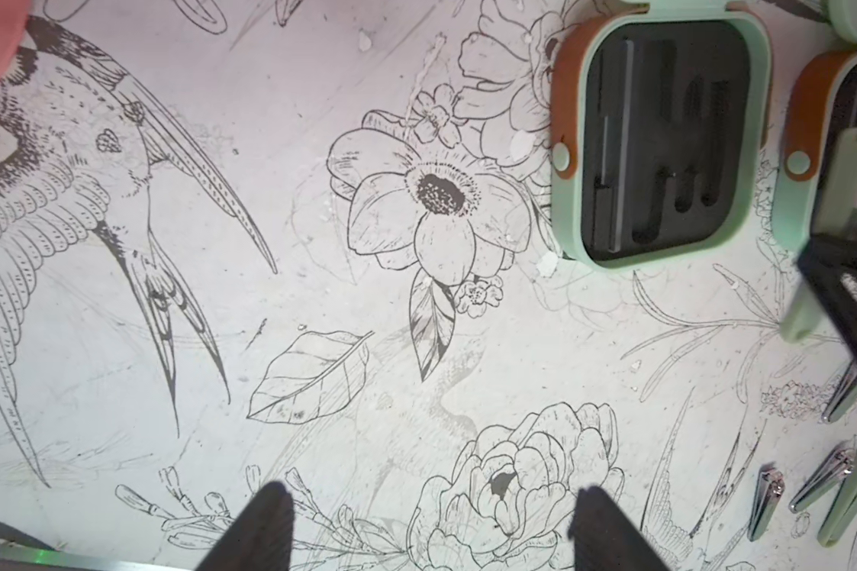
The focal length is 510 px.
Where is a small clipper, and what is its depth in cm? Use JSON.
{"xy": [769, 478], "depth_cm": 34.9}
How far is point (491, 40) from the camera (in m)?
0.212
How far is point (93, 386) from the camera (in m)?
0.192
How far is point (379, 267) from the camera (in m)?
0.220
